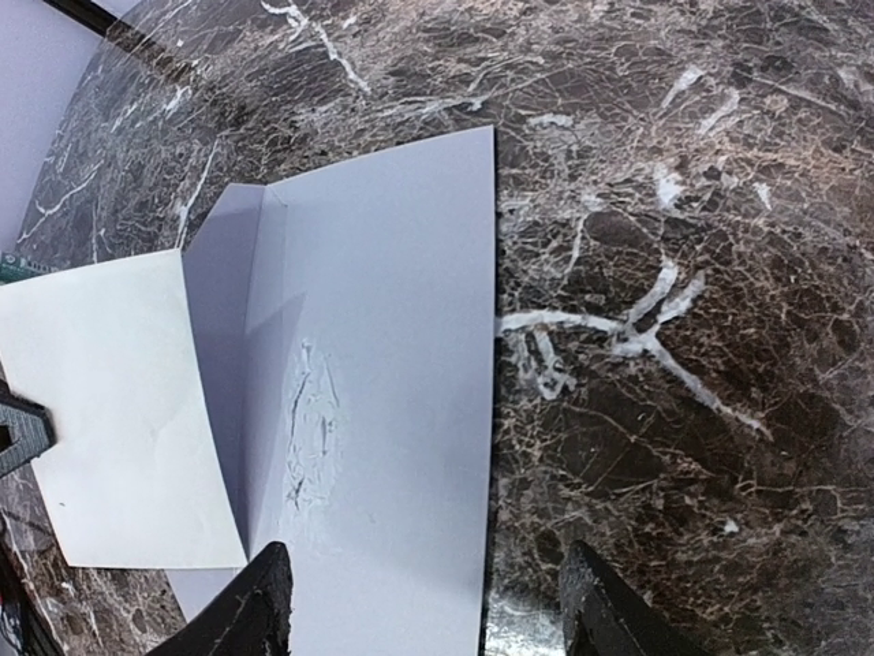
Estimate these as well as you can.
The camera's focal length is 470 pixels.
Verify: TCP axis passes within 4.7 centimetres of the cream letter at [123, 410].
no

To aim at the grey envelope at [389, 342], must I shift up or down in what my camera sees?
up

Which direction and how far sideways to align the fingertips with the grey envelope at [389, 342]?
left 1.2 centimetres

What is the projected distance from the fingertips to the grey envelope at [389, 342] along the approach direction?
7.8 centimetres

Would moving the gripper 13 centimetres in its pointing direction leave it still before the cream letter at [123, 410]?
no

